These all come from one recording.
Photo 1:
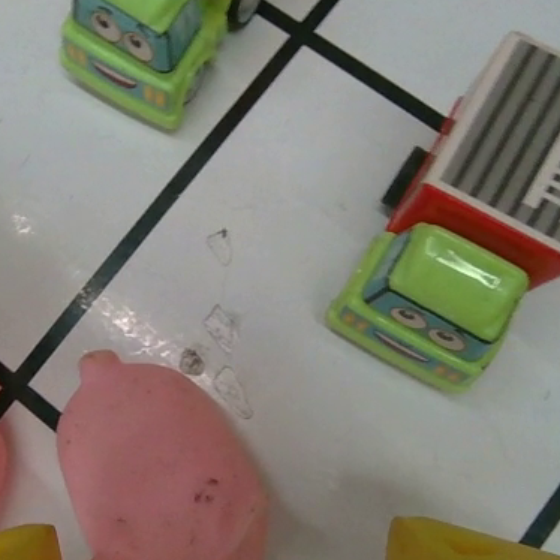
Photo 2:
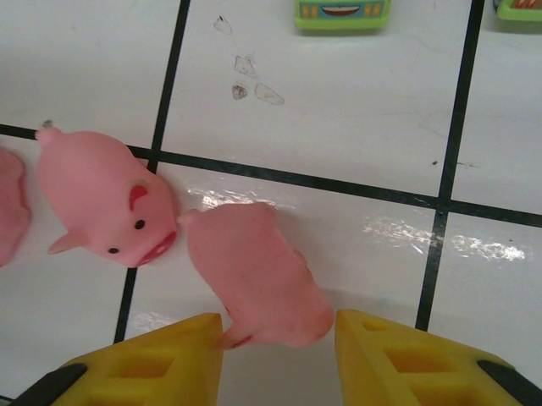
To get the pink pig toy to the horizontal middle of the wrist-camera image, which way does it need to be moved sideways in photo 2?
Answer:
right
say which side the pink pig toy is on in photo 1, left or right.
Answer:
left
